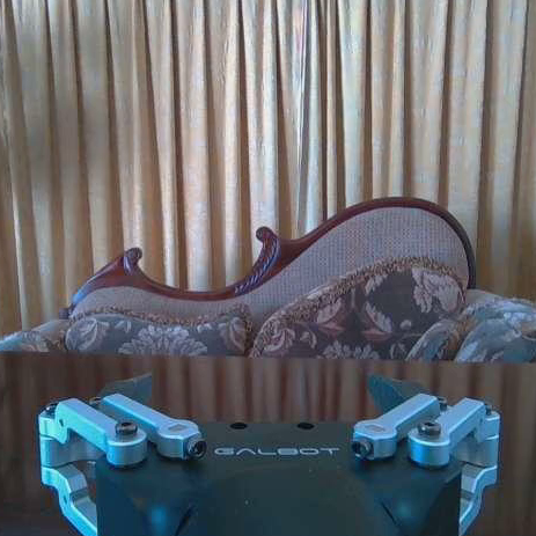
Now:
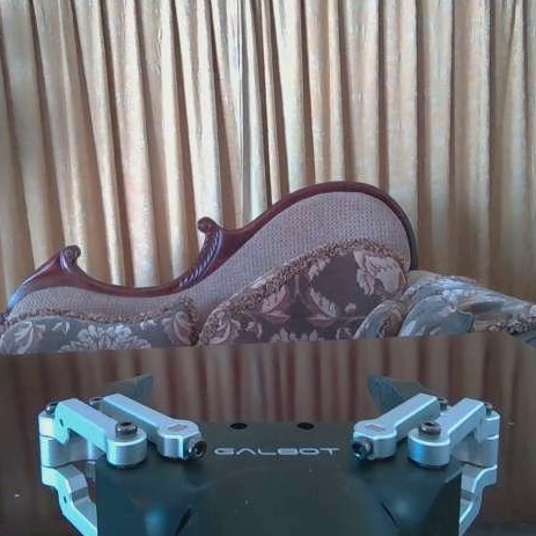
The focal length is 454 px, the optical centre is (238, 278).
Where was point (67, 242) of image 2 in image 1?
[127, 243]
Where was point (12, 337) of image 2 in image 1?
[77, 332]
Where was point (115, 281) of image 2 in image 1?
[170, 284]
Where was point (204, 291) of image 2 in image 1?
[259, 298]
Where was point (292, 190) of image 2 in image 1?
[349, 203]
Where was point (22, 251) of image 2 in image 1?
[83, 250]
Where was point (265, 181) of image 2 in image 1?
[322, 193]
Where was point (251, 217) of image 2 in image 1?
[307, 228]
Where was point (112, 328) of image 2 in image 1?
[171, 329]
